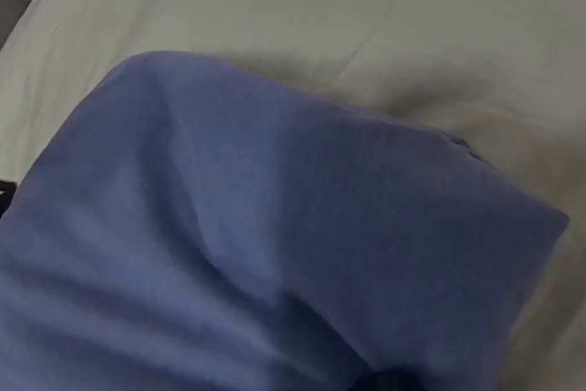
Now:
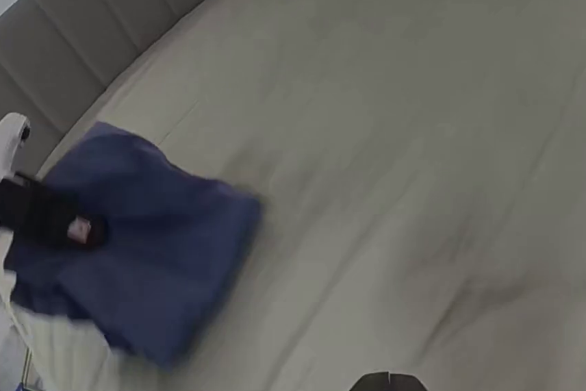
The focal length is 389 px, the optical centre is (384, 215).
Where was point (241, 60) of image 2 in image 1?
out of view
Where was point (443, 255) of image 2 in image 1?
[295, 71]
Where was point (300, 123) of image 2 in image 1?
out of view
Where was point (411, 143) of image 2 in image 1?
out of view
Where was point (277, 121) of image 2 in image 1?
out of view
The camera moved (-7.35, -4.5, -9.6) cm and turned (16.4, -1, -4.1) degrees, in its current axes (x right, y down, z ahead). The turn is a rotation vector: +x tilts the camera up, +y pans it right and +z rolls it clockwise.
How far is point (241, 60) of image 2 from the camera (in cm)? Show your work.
Match in image 1: out of view, so can't triangulate
Depth by eye ≈ 56.4 cm
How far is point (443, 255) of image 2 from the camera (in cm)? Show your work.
Match in image 1: (295, 71)
Lens distortion: too large to triangulate
Depth by eye ≈ 26.5 cm
